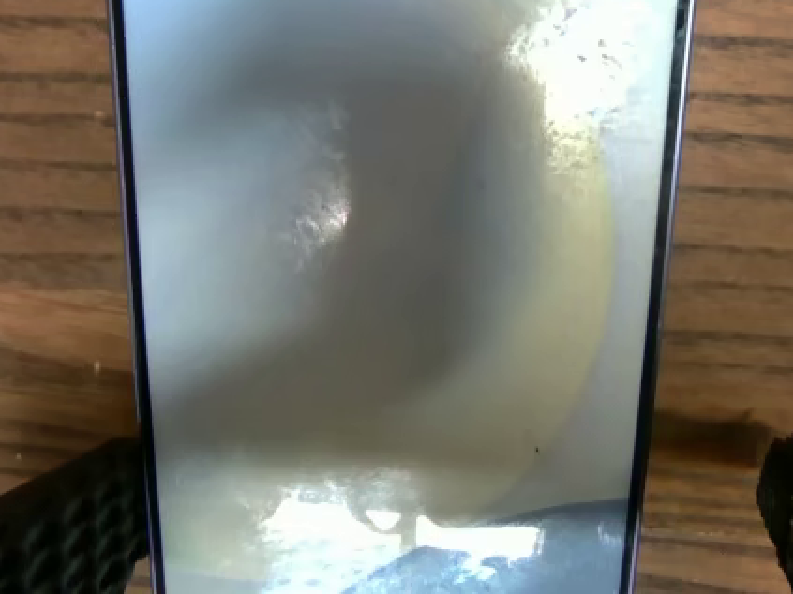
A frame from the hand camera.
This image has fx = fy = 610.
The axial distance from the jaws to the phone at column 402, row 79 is 1.8 cm.
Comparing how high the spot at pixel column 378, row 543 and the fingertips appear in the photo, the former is lower.
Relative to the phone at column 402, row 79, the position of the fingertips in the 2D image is lower.
